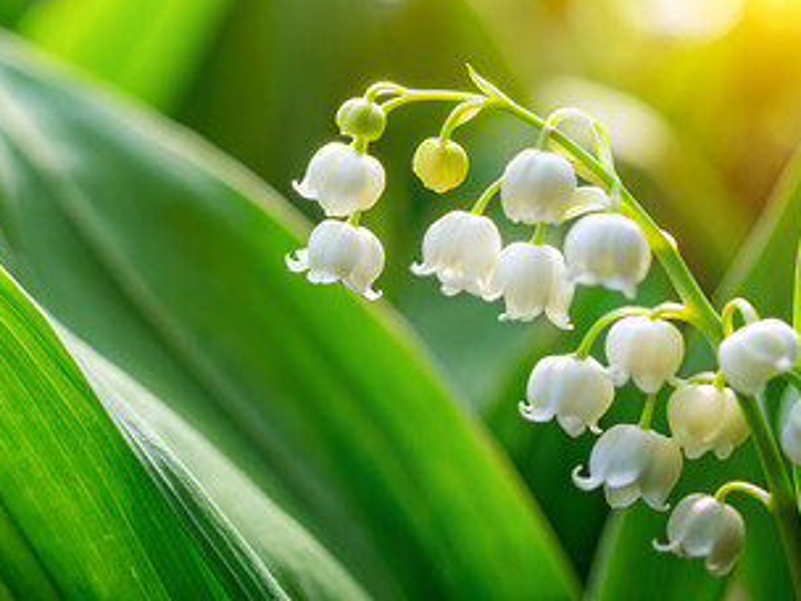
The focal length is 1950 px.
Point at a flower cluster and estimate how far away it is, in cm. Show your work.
Position in the image: (552, 293)
Edge pixels: (341, 114), (789, 478)
Size in pixels = sqrt((789 - 341)**2 + (478 - 114)**2) = 577 px
True size ~ 4.2 cm
Distance from the camera = focal length * true size / size in pixels = 1950 * 4.2 / 577 = 14.2 cm
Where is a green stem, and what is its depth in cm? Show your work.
Position in the image: (646, 225)
Edge pixels: (515, 104), (720, 338)
Size in pixels = sqrt((720 - 515)**2 + (338 - 104)**2) = 311 px
True size ~ 2.3 cm
Distance from the camera = focal length * true size / size in pixels = 1950 * 2.3 / 311 = 14.4 cm
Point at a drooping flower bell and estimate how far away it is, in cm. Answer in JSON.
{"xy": [633, 467], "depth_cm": 14.3}
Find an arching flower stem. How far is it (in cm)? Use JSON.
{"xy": [623, 314], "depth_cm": 14.5}
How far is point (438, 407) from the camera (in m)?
0.186
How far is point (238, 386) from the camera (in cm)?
18.8
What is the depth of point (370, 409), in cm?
18.9
